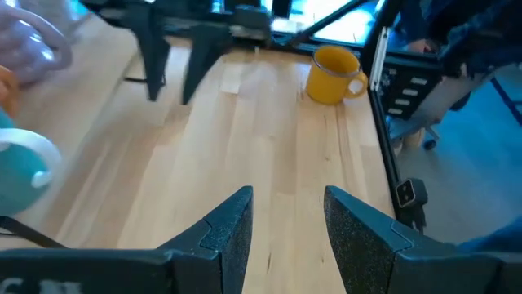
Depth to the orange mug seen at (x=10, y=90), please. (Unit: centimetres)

~33.0 centimetres

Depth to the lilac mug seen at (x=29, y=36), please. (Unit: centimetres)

~35.9 centimetres

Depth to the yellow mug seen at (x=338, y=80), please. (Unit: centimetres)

~58.6 centimetres

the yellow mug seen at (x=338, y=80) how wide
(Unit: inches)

~5.4 inches

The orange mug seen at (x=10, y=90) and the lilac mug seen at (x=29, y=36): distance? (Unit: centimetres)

~8.6 centimetres

